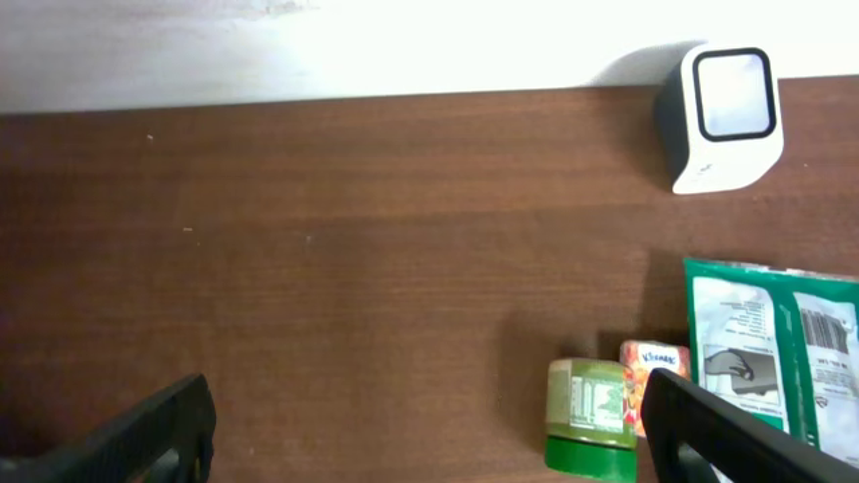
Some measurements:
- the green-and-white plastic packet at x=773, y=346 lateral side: right
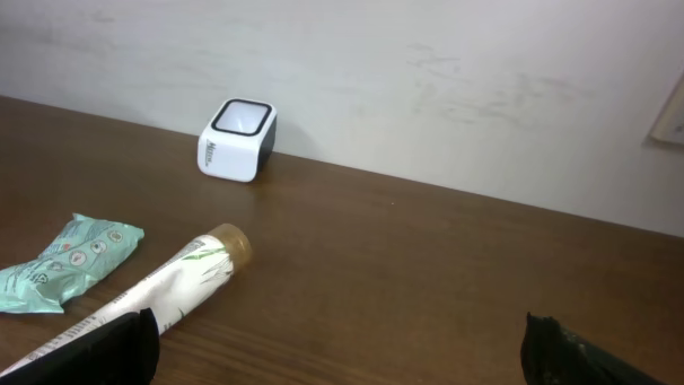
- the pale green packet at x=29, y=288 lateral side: left
